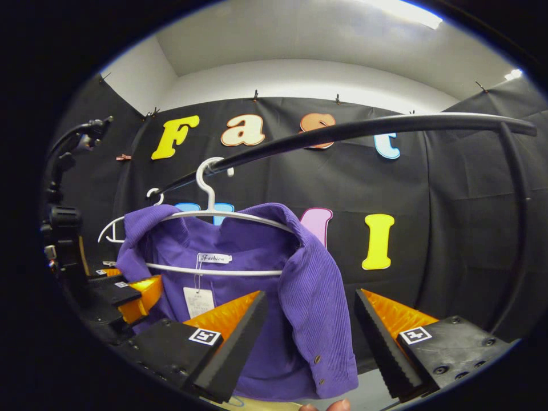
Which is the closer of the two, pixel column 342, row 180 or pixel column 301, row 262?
pixel column 301, row 262
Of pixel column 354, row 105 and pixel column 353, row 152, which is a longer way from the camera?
pixel column 354, row 105
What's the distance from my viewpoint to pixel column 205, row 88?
48.5 in
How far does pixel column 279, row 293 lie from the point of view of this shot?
8.5 in
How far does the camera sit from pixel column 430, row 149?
33.8 in
